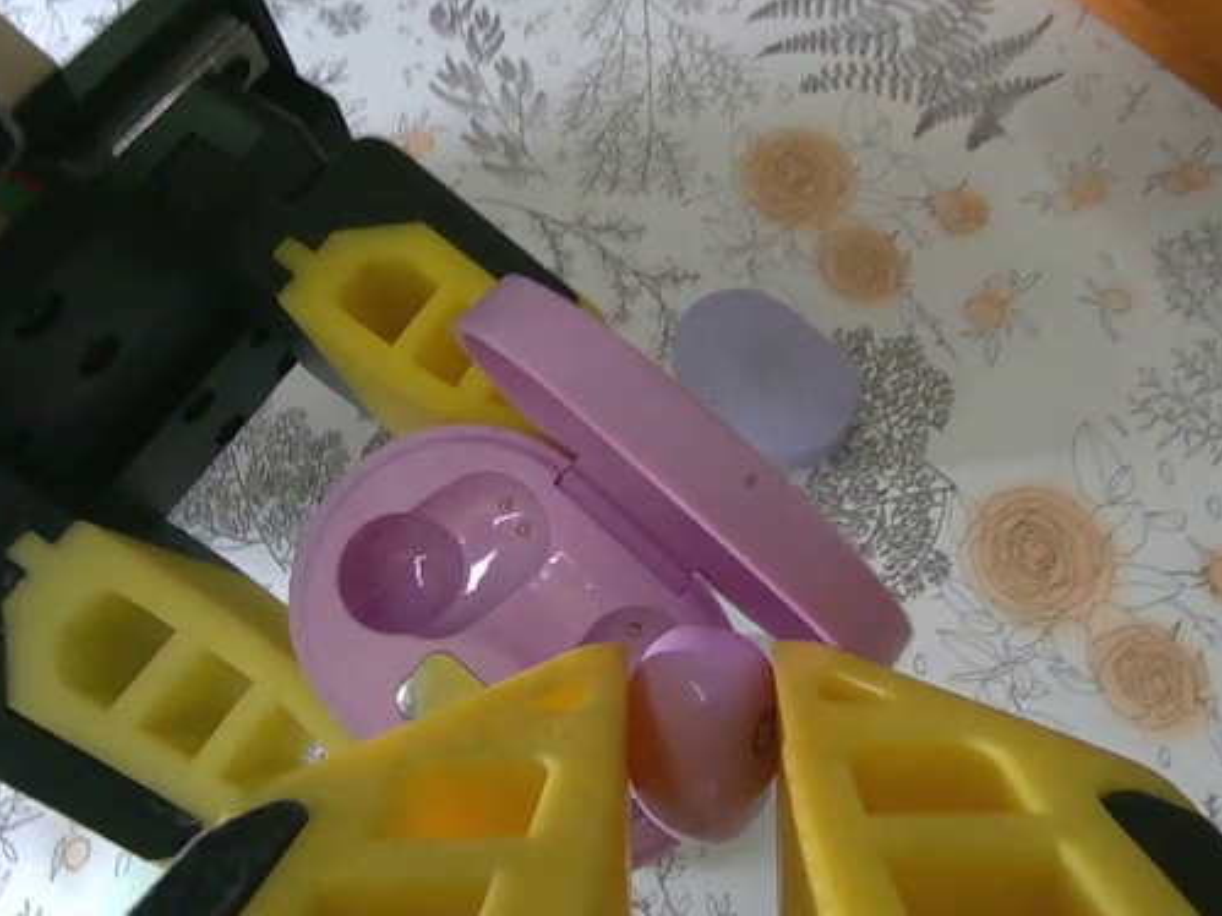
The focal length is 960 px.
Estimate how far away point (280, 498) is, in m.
0.299
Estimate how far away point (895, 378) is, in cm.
30.1
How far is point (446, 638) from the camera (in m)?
0.111
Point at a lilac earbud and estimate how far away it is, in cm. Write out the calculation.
Location: (699, 694)
Endpoints: (704, 628), (704, 841)
Size in the image = 841 − 628 = 213 px
Real size ≈ 1.9 cm
Depth = focal length × real size / size in the image = 960 × 1.9 / 213 = 8.6 cm
